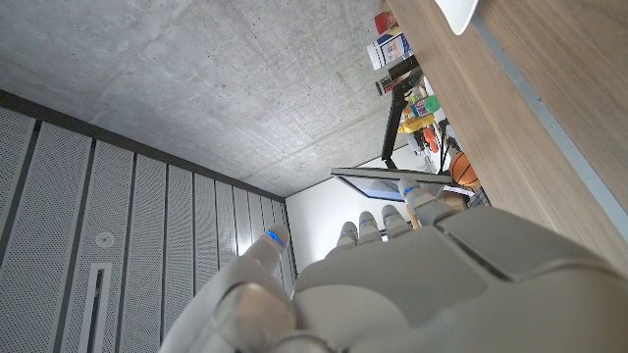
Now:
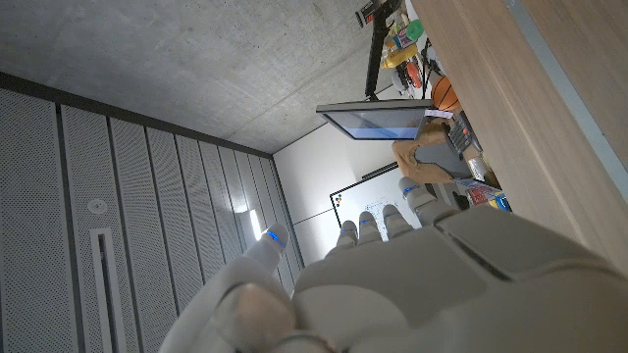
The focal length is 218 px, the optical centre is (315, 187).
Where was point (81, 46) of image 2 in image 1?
[126, 94]
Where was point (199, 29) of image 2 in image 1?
[231, 87]
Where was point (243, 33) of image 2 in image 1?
[270, 92]
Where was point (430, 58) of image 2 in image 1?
[449, 135]
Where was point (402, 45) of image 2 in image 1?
[420, 114]
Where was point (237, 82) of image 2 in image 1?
[259, 132]
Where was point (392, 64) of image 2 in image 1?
[409, 129]
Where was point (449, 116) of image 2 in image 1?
[470, 193]
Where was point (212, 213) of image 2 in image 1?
[216, 251]
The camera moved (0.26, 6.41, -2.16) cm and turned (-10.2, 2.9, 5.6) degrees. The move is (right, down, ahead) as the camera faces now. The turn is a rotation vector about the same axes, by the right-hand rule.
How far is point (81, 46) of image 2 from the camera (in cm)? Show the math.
Same point in image 1: (126, 94)
Lens distortion: small, but non-square pixels can throw off triangulation
Depth by eye ≈ 99.3 cm
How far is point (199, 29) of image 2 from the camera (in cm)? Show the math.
Same point in image 1: (231, 87)
Lens distortion: small, but non-square pixels can throw off triangulation
Depth by eye ≈ 110.2 cm
